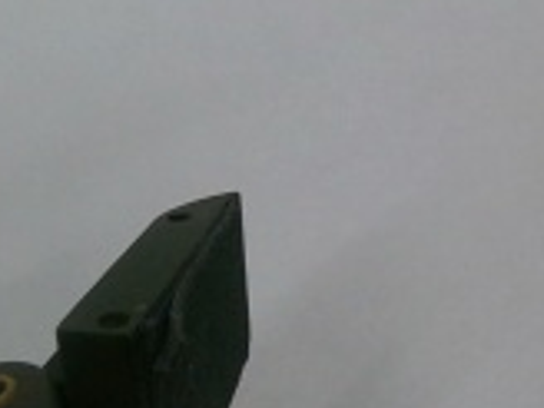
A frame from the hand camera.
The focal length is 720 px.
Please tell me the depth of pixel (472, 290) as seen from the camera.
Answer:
184 mm
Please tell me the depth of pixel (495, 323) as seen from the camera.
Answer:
179 mm
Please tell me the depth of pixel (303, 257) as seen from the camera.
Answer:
185 mm
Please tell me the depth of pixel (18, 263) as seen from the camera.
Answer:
176 mm
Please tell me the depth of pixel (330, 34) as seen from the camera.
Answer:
235 mm
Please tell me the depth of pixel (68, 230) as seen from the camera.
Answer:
182 mm
